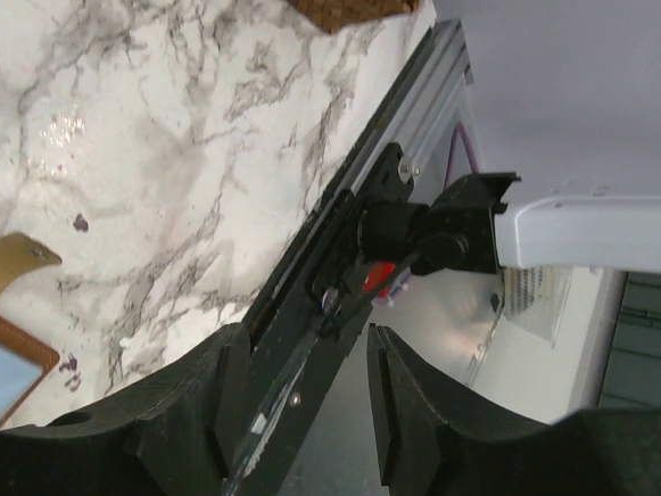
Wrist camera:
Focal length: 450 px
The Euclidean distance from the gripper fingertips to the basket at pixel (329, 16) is 28.8 centimetres.
